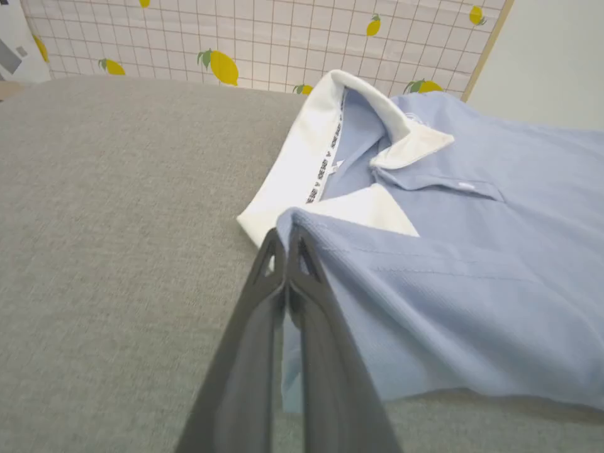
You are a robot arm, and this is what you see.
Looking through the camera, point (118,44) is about 766mm away.
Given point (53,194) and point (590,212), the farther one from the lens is point (590,212).
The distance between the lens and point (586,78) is 927mm.
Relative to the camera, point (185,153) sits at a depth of 263mm.
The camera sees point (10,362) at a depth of 140mm.
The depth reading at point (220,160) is 260mm.
